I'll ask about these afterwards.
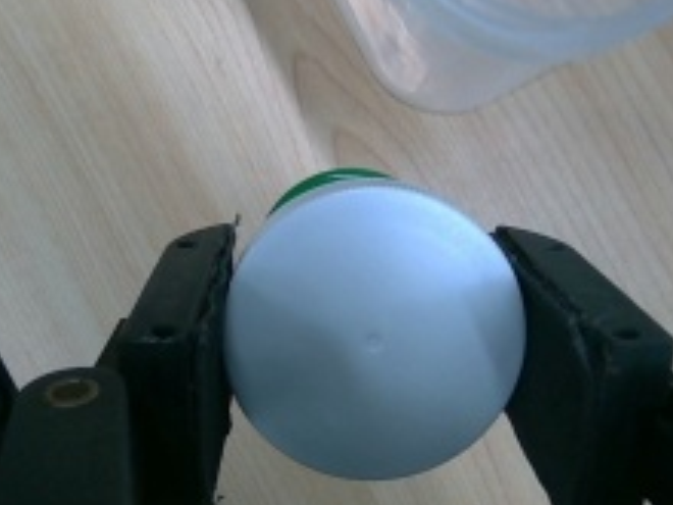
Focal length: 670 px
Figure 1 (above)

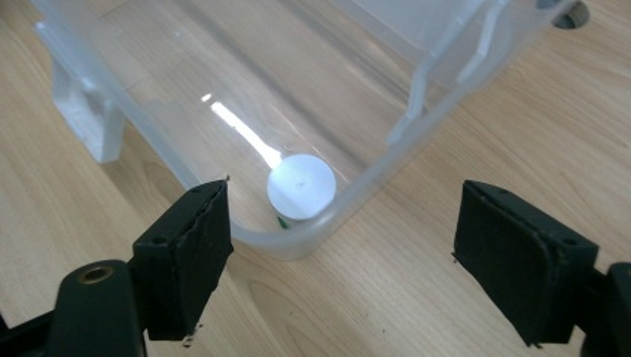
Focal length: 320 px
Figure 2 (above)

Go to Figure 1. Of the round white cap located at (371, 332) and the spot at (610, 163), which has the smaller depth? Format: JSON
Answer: {"answer": "round white cap located at (371, 332)"}
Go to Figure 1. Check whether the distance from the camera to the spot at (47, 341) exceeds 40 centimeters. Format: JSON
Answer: {"answer": false}
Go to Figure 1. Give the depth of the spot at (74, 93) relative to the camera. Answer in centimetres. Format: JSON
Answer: {"answer_cm": 21.3}
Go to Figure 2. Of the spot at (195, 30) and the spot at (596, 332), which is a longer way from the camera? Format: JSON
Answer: {"answer": "spot at (195, 30)"}
